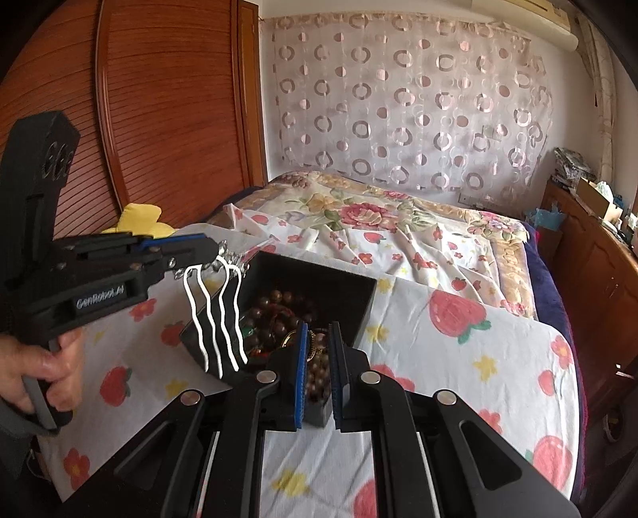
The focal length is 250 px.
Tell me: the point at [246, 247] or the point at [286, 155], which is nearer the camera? point at [246, 247]
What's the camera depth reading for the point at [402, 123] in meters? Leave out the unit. 1.54
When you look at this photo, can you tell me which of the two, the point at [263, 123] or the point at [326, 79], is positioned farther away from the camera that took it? point at [263, 123]
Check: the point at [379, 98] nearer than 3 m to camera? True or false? true
